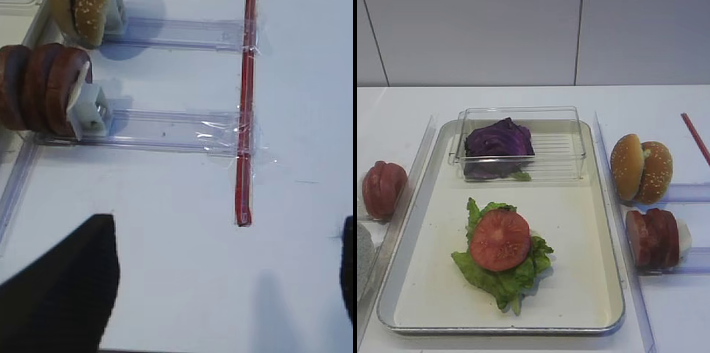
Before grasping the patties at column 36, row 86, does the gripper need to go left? Yep
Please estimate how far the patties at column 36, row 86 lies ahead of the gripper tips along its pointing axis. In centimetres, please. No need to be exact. 17
